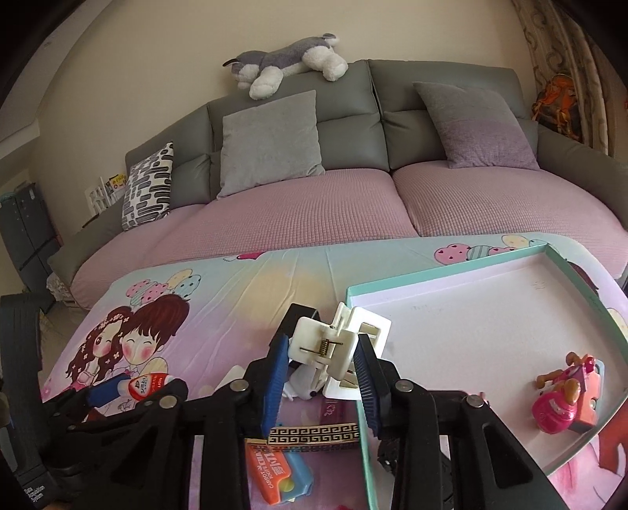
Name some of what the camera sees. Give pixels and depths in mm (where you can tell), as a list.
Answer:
- shallow teal-rimmed white cardboard tray (565,271)
- gold-and-black patterned strap (314,434): 141 mm
- white hair clip (333,349): 127 mm
- orange-and-blue utility knife (279,479): 125 mm

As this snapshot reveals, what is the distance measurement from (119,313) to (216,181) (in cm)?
81.4

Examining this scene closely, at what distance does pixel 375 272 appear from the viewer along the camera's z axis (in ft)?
0.998

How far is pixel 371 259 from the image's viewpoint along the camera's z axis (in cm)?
32.9

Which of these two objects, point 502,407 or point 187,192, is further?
point 187,192

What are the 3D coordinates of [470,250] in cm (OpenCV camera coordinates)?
(21.5, -3.9, 29.3)

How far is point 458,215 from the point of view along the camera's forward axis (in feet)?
1.331

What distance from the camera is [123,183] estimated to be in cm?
131.5

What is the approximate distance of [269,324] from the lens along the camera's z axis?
27.3cm

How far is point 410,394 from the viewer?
0.069 m

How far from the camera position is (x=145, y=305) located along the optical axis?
0.352 meters

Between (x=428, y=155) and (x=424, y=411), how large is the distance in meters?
0.906

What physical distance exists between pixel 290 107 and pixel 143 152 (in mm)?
981

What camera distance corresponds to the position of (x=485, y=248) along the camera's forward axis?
288mm

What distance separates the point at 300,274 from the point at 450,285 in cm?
19.8

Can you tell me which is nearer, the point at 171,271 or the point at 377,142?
the point at 171,271

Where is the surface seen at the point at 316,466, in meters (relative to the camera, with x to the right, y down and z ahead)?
(-0.002, 0.145, 0.143)

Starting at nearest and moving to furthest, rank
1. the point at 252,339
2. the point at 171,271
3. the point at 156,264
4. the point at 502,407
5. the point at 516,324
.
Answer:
the point at 502,407, the point at 516,324, the point at 252,339, the point at 171,271, the point at 156,264
